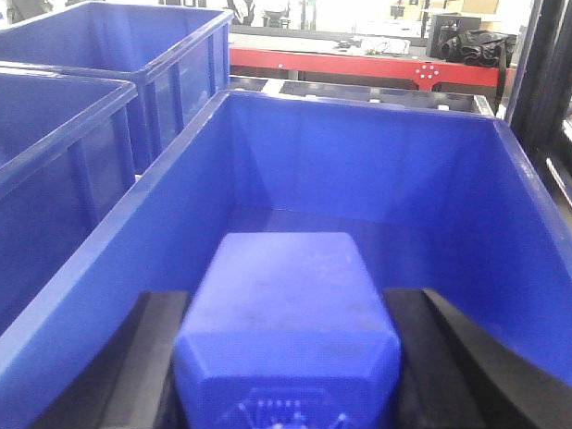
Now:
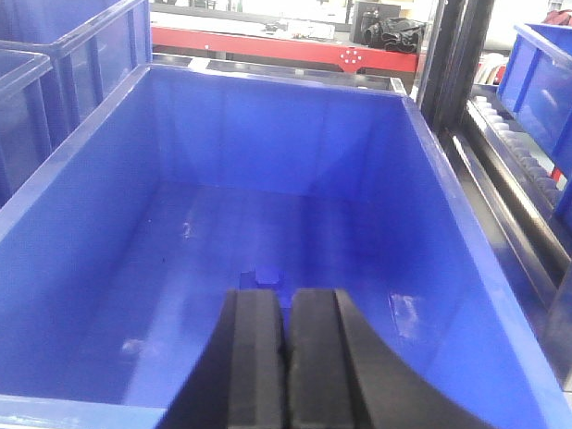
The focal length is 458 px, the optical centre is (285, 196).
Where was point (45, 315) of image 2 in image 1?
hidden
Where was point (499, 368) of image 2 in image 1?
out of view
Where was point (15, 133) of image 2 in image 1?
[102, 158]
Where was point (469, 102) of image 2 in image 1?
[565, 121]
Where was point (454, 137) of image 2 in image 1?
[548, 159]
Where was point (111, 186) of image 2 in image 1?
[189, 212]
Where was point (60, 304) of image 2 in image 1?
hidden
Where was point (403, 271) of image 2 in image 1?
[496, 314]
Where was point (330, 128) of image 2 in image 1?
[412, 152]
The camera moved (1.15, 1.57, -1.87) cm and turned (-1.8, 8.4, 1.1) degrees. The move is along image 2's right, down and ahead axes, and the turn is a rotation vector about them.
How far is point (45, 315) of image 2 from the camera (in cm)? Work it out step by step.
Match in image 1: hidden, so can't triangulate
Estimated depth ≈ 36.7 cm
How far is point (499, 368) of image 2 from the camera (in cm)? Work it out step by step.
Match in image 1: out of view, so can't triangulate
Estimated depth ≈ 28.6 cm
